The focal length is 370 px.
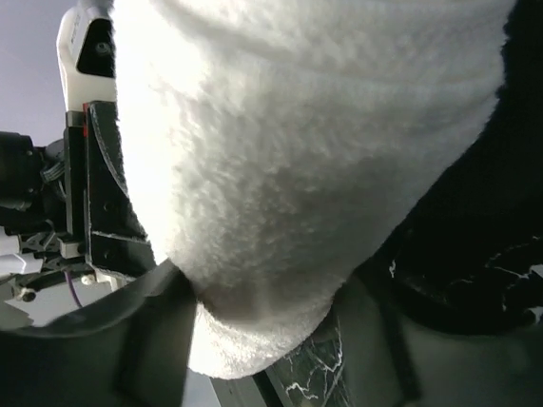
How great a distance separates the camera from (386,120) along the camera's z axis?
67 millimetres

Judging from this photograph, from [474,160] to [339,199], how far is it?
0.052 m

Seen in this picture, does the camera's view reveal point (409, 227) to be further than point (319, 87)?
Yes

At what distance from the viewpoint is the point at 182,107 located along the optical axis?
71mm

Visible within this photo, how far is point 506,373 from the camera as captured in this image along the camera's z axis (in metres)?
0.049

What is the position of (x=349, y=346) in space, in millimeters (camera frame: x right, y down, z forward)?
(27, 50, 130)

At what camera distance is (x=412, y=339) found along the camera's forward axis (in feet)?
0.237

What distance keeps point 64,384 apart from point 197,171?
1.74 inches

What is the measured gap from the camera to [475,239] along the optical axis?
10.9 centimetres

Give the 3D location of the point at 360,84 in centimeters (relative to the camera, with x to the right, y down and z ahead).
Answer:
(1.5, -2.1, 6.4)

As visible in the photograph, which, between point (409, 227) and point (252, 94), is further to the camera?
point (409, 227)

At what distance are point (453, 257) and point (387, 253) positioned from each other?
0.095 feet

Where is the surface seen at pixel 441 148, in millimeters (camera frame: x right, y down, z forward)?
(34, -11, 75)

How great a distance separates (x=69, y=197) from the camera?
22.4 centimetres

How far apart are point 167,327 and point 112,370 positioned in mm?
36

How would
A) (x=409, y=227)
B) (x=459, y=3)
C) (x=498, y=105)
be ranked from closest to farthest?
(x=459, y=3)
(x=498, y=105)
(x=409, y=227)

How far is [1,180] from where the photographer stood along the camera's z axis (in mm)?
249

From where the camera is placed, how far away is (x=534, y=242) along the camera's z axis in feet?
0.312

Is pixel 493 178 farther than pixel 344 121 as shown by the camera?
Yes

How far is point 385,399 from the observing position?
0.089 m

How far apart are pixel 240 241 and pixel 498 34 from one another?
0.068 meters

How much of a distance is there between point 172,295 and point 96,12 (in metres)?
0.164

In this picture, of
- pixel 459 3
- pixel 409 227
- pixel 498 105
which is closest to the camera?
pixel 459 3
